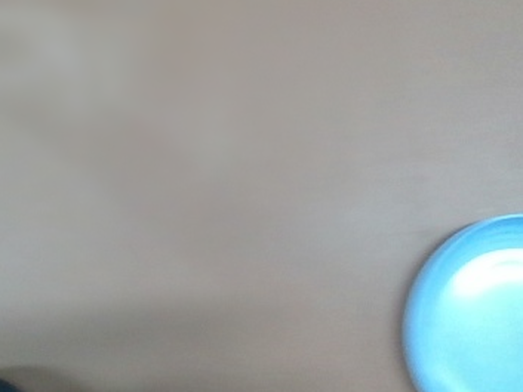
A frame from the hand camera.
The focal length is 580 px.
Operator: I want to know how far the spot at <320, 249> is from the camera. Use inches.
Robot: Relative to the camera, the spot at <320, 249> sits at a depth of 19.5 inches.
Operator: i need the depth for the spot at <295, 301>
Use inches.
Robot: The camera sees the spot at <295, 301> at a depth of 19.3 inches.
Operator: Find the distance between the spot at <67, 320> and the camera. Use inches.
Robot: Relative to the camera, the spot at <67, 320> sits at a depth of 19.8 inches.
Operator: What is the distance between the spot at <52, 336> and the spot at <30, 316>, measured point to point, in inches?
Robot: The distance separating the spot at <52, 336> and the spot at <30, 316> is roughly 1.0 inches.
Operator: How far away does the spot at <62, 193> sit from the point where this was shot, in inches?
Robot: The spot at <62, 193> has a depth from the camera of 20.3 inches.
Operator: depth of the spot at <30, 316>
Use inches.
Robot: The spot at <30, 316> lies at roughly 19.9 inches from the camera.
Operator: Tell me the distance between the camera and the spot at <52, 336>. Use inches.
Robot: The spot at <52, 336> lies at roughly 19.8 inches from the camera.
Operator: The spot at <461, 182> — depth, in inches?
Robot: The camera sees the spot at <461, 182> at a depth of 19.3 inches.
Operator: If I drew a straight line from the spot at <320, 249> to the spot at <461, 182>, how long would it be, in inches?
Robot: In the real scene, the spot at <320, 249> and the spot at <461, 182> are separated by 5.4 inches, point to point.
